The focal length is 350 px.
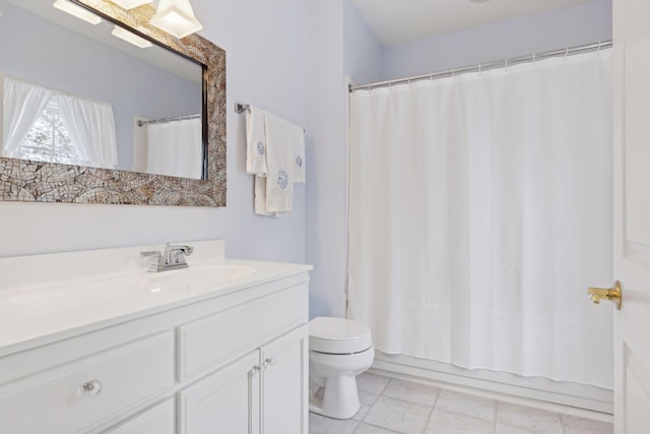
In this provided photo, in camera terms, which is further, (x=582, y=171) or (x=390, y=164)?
(x=390, y=164)

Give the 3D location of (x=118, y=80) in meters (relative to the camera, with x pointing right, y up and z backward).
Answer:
(-0.74, 0.49, -1.25)

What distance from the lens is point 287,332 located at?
1294 millimetres

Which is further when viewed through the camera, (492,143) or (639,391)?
(492,143)

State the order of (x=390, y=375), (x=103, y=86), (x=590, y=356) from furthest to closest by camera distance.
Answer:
(x=390, y=375) > (x=590, y=356) > (x=103, y=86)

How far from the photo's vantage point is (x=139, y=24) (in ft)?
4.31

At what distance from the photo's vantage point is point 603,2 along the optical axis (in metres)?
2.43

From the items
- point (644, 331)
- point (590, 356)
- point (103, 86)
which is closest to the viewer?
point (644, 331)

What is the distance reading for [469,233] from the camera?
2.04 meters

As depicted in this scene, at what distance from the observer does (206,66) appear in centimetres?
160

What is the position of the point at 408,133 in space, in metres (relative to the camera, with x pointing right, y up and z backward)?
(0.53, 0.53, -2.22)

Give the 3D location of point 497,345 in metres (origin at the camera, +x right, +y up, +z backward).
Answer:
(0.98, -0.73, -1.99)

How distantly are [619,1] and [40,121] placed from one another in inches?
60.5

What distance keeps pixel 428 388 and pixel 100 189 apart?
204cm

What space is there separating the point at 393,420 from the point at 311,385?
1.63ft

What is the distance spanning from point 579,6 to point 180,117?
9.33ft

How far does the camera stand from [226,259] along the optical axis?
165 centimetres

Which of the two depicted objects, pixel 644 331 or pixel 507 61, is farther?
pixel 507 61

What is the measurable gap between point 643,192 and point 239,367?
41.9 inches

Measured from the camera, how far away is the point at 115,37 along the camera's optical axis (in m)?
1.25

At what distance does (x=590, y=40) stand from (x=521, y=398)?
246 centimetres

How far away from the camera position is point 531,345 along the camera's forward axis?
1.91m

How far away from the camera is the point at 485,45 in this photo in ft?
9.13
